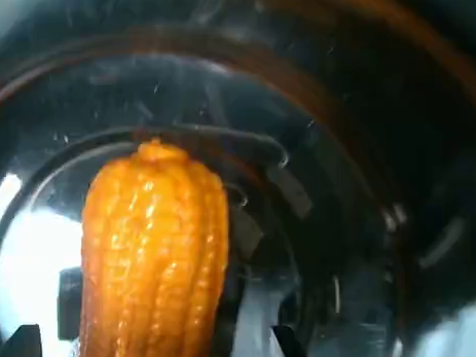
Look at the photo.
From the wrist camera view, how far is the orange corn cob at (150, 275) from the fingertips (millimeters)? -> 41 millimeters
